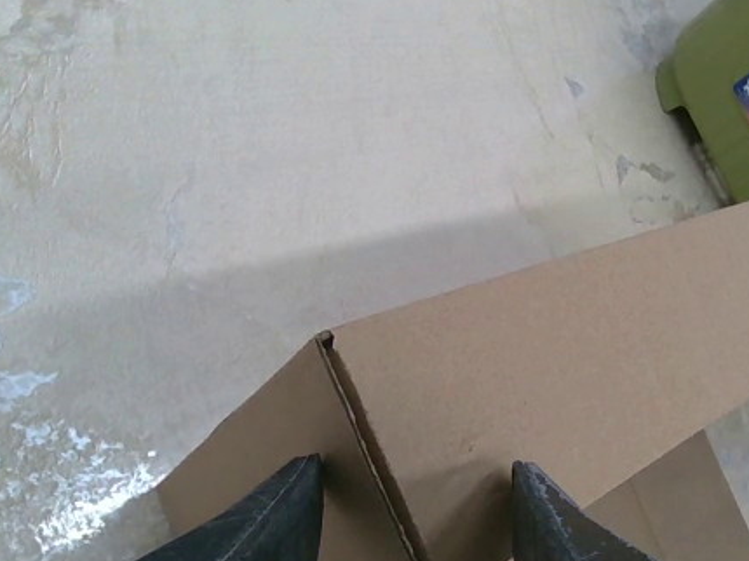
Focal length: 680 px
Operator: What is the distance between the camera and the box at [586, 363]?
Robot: 17.2 centimeters
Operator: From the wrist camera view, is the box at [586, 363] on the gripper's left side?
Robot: no
